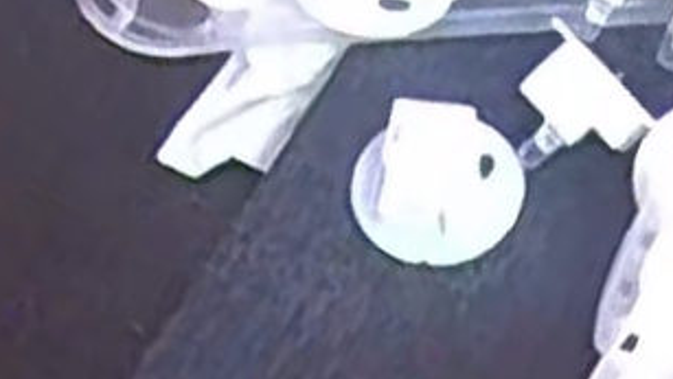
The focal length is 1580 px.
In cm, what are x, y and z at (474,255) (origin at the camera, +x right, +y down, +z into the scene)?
(2.7, 1.3, 30.3)

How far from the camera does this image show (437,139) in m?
0.304

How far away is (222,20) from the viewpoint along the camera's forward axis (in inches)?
13.11

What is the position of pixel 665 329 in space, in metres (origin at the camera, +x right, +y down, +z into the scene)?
(0.057, 0.025, 0.272)

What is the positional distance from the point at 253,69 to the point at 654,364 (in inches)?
4.49

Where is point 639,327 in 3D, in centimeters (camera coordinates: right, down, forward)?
(5.3, 2.4, 27.2)

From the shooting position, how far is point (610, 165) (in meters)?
0.302

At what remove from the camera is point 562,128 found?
303mm

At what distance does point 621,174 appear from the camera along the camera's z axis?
30.1 cm

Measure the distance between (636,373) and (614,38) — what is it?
0.076 metres

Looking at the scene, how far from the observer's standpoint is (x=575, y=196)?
0.302m

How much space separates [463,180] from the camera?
303 mm

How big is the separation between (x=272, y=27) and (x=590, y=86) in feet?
0.234

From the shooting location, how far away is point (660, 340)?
0.272m

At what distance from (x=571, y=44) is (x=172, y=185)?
0.089m

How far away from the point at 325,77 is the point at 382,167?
35 mm

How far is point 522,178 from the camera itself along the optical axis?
0.996ft
